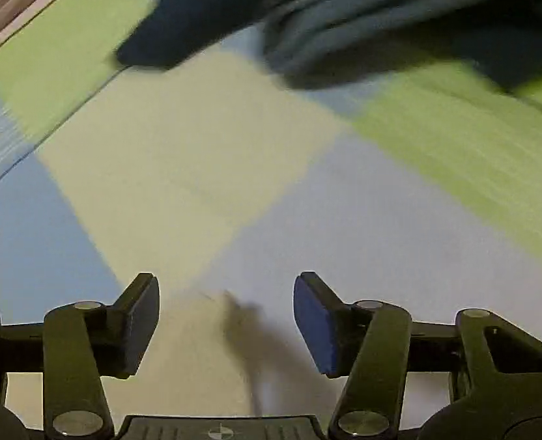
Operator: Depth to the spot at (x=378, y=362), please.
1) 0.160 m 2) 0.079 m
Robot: 2)
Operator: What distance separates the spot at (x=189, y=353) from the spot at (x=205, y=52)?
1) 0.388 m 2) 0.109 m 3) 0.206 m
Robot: 3)
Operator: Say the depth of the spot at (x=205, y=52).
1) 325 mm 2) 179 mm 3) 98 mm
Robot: 1)
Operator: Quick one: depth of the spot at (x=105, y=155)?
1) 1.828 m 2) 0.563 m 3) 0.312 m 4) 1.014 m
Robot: 3)
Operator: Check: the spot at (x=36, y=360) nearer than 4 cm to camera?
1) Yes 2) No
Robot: 2)
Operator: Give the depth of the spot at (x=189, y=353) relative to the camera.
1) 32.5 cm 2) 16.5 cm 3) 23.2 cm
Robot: 3)
